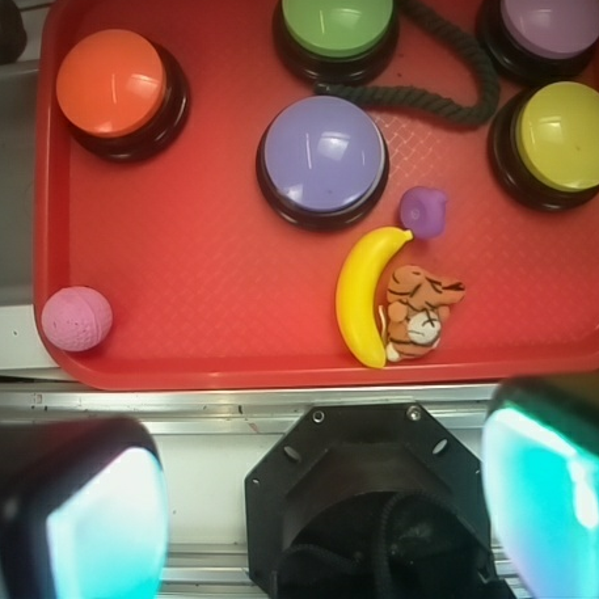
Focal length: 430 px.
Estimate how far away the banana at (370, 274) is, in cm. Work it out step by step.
Actual size ≈ 8.4 cm
Edge pixels: (354, 356), (381, 226)
Apparent size = √((381 − 354)² + (356 − 226)²) = 133 px
Depth = focal length × actual size / apparent size = 430 × 8.4 / 133 = 27.2 cm
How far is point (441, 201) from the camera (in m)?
0.265
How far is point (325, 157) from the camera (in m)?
0.259
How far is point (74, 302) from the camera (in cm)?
25.6
